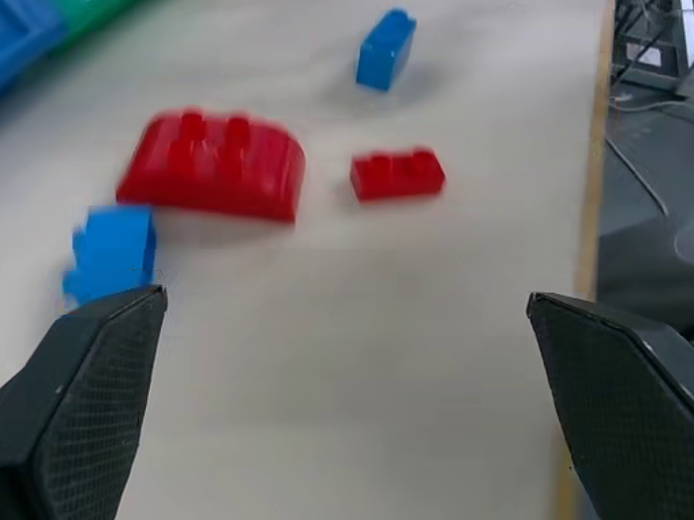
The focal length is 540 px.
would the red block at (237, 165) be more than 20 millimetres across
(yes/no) yes
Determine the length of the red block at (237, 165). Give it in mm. 59 millimetres
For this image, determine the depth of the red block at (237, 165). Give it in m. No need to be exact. 0.18 metres
